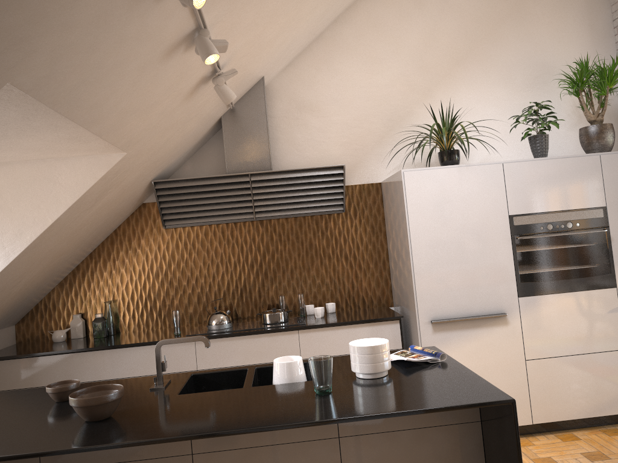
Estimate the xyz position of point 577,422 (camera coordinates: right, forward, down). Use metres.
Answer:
(1.96, 3.90, 1.56)

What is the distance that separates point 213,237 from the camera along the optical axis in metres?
4.55

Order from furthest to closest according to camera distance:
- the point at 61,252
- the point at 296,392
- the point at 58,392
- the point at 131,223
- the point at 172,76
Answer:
the point at 131,223, the point at 61,252, the point at 172,76, the point at 58,392, the point at 296,392

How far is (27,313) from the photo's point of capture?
4.43 metres

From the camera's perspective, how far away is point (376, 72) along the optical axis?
4.72m

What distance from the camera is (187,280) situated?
4.52 meters

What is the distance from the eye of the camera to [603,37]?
486 cm

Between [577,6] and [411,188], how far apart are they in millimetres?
2602

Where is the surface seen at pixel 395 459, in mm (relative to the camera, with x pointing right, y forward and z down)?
(358, 2209, 1038)

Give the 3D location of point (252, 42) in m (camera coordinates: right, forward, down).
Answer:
(-0.37, 3.51, -1.09)

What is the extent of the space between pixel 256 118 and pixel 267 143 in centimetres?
23

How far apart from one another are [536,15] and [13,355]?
512 centimetres

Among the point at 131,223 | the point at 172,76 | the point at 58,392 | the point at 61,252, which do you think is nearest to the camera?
the point at 58,392

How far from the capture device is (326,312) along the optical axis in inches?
179

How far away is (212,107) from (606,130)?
311 centimetres

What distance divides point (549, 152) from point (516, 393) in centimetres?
215

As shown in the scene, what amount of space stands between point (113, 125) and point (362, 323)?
2.26 meters

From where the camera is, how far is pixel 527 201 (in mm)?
3913

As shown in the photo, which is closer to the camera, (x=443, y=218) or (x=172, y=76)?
(x=172, y=76)

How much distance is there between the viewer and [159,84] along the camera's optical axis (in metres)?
2.87

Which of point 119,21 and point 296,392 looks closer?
point 119,21

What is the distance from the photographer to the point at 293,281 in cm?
456

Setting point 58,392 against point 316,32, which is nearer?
point 58,392
